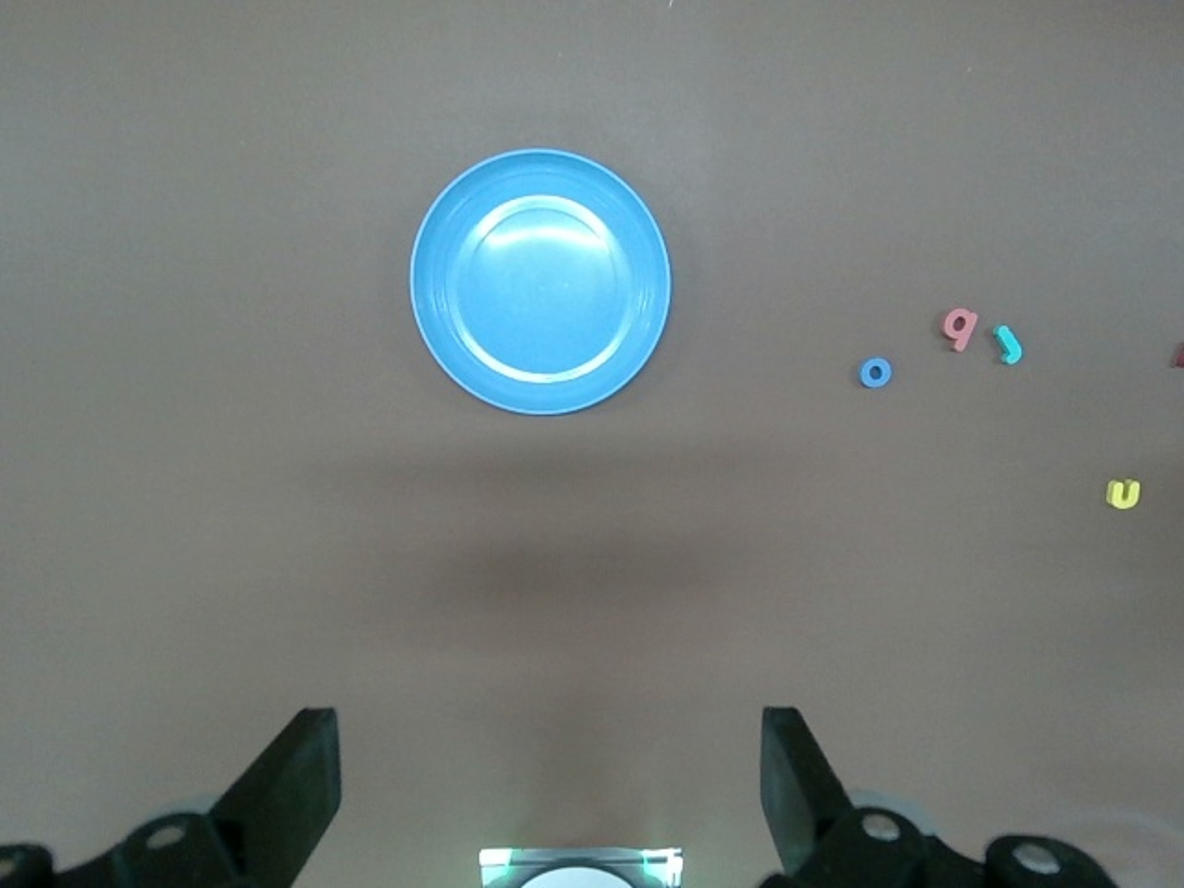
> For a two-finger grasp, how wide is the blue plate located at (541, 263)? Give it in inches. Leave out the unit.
7.8
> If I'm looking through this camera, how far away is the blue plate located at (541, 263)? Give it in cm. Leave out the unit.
55.7
